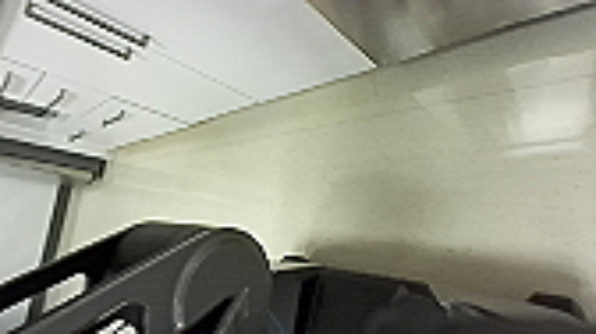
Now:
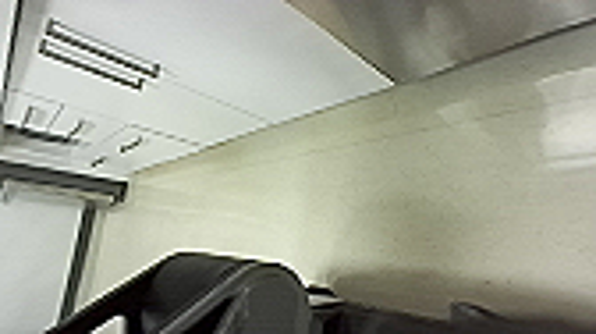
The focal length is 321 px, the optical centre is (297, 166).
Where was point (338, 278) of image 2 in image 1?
[317, 249]
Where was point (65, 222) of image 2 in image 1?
[40, 199]
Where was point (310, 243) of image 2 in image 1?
[290, 217]
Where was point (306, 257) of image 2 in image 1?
[286, 231]
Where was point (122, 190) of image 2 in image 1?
[101, 167]
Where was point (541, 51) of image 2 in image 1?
[509, 41]
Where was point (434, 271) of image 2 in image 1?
[404, 241]
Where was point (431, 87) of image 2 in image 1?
[410, 71]
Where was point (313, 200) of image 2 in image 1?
[295, 177]
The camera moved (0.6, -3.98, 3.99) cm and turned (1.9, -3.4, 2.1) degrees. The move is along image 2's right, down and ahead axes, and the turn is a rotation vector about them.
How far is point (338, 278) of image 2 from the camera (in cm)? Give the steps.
In image 1: (317, 249)
Lens distortion: small
Without the rotation = (317, 249) rotated by (-1.9, 3.4, -2.1) degrees = (340, 260)
Parallax in y = 260 − 278 = -18 px
Pixels from centre = 260 − 166 = 94 px
Depth = (focal length × move down − pixels from centre × move ahead) / parallax = (321 × (-3.98) − 94 × 3.99) / (-18) = (-1277.58 − 375.06) / (-18) = -1652.64 / (-18) = 91.8 cm
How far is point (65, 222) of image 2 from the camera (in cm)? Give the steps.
In image 1: (40, 199)
Lens distortion: small
Without the rotation = (40, 199) rotated by (-1.9, 3.4, -2.1) degrees = (70, 217)
Parallax in x = 70 − 65 = 5 px, too small to triangulate
Depth ≈ 264.6 cm
